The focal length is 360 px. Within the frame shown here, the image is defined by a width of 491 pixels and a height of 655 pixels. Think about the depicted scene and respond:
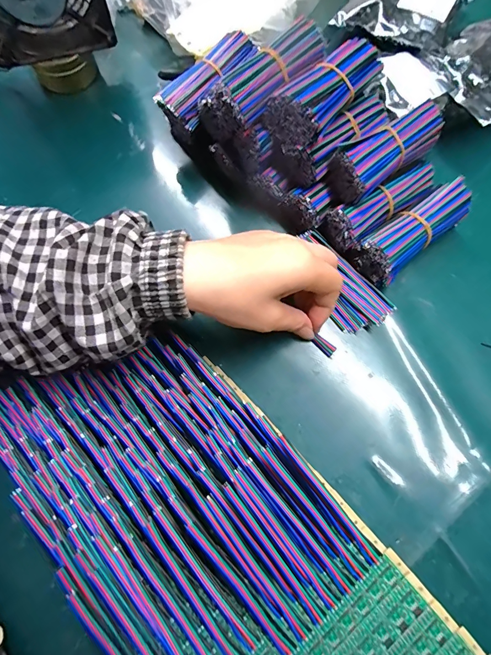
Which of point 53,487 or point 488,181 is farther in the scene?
point 488,181

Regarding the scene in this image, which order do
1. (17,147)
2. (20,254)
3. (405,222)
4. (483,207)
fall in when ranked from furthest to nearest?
1. (17,147)
2. (483,207)
3. (405,222)
4. (20,254)

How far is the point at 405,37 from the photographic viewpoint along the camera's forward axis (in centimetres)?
36.5

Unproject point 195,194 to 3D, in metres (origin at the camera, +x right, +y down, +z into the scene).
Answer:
(-0.060, -0.158, 0.424)

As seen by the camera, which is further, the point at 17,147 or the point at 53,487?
the point at 17,147

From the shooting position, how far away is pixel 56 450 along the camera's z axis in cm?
24.8

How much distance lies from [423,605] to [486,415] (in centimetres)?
14.0

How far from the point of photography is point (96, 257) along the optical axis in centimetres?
21.7

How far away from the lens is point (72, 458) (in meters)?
0.245

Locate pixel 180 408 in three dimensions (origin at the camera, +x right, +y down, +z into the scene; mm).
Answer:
(-47, 58, 254)

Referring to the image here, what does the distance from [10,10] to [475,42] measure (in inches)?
17.03

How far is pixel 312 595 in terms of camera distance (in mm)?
217

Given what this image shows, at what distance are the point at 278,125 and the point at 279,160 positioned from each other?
28 mm

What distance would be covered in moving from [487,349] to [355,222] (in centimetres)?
15.2

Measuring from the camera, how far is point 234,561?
8.99 inches

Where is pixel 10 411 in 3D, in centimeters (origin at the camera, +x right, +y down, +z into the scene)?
(-17.6, 6.3, 26.7)

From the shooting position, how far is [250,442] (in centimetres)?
23.8

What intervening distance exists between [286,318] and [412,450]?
14.0 centimetres

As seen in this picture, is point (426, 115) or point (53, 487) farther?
point (426, 115)

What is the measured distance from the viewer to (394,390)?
0.930 ft

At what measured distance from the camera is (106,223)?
0.731 ft

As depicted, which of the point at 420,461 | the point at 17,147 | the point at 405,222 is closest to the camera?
the point at 420,461

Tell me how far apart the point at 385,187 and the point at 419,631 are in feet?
1.003
